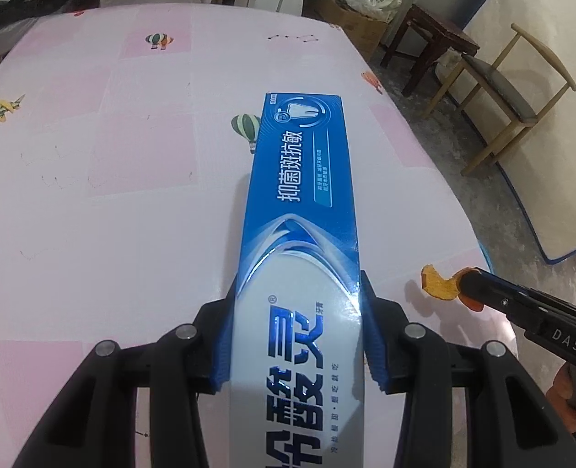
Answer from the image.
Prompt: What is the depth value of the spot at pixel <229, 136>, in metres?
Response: It's about 0.227 m away.

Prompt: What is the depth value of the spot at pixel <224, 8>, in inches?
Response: Somewhere near 13.7 in.

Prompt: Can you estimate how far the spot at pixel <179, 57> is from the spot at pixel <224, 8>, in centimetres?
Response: About 19.0 cm, straight-line.

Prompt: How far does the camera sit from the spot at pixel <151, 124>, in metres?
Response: Approximately 0.213 m.

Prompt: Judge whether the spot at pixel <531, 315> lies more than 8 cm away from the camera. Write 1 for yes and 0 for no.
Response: 1

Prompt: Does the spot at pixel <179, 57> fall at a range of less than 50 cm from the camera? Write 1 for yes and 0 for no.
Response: 1

